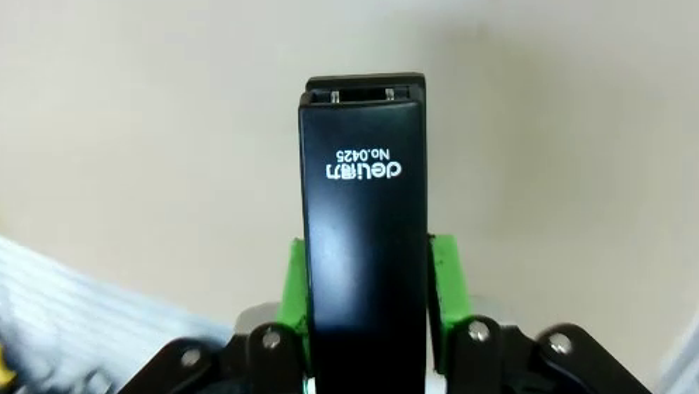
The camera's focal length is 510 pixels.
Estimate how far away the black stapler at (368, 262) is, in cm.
11.8
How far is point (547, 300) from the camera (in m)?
0.322
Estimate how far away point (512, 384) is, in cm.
10.2
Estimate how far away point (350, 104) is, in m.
0.114
